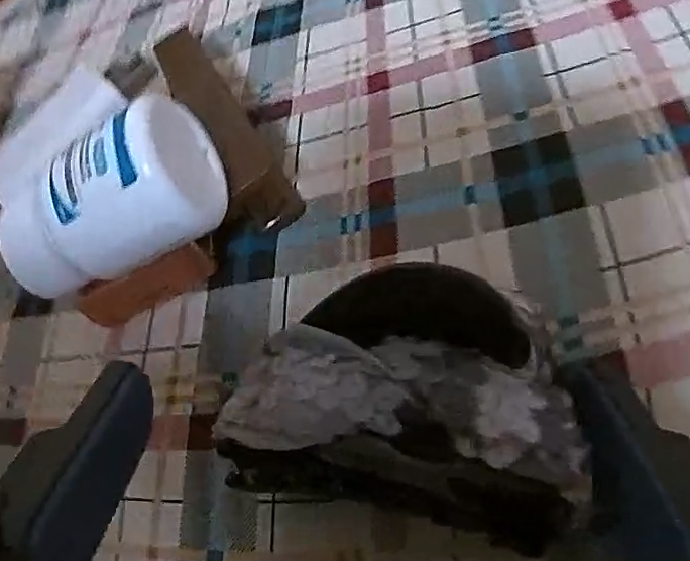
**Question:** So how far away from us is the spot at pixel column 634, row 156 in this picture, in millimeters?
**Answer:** About 138 millimeters

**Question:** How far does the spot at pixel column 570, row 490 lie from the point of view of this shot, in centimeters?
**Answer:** About 8.9 centimeters

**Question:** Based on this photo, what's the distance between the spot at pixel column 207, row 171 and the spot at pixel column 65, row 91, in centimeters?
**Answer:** About 8.9 centimeters

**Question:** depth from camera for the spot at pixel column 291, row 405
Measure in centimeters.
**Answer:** About 10.4 centimeters

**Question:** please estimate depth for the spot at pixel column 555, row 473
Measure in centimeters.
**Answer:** About 8.9 centimeters

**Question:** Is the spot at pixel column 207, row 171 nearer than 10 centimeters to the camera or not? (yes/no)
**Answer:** No

